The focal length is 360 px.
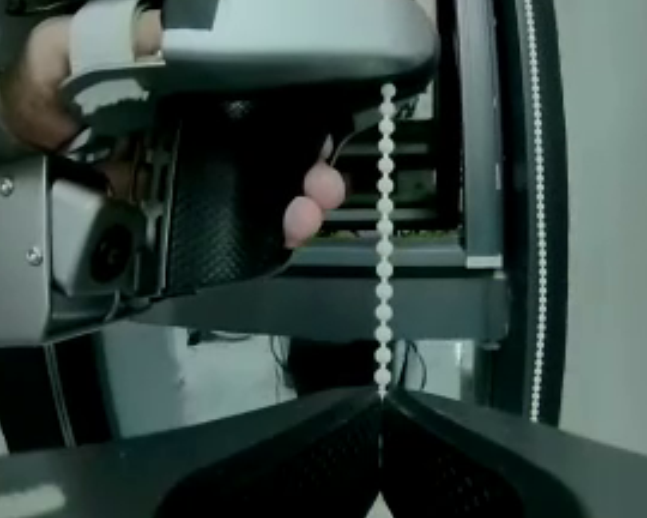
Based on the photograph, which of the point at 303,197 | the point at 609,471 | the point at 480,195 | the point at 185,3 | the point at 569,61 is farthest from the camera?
the point at 480,195

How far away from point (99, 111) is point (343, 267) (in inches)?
10.57

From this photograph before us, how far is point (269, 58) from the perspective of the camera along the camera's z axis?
7.8 centimetres

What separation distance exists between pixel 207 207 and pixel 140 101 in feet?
0.139

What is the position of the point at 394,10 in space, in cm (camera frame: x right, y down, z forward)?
(1.7, -6.5, 8.0)

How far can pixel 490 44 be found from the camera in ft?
0.916

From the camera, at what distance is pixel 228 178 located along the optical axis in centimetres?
12.3

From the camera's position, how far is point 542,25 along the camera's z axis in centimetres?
23.1

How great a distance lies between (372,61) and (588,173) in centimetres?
21.9

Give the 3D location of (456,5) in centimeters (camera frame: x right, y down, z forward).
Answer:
(12.1, -24.2, 28.1)

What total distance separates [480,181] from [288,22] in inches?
10.48

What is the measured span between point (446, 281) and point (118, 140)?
0.927ft

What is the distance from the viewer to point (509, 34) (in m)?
0.264

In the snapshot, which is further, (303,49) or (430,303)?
(430,303)

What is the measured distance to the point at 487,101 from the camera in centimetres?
28.6

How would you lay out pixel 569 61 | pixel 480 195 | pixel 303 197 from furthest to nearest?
pixel 480 195 > pixel 569 61 > pixel 303 197

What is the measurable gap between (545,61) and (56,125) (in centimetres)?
32.2

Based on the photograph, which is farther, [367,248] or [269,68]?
[367,248]

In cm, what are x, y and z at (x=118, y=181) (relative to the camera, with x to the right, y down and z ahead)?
(-7.1, -2.5, 11.8)

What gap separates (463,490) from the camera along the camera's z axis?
70 mm

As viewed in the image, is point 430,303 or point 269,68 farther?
point 430,303

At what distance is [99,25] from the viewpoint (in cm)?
7.5

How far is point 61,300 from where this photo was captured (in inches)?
3.60
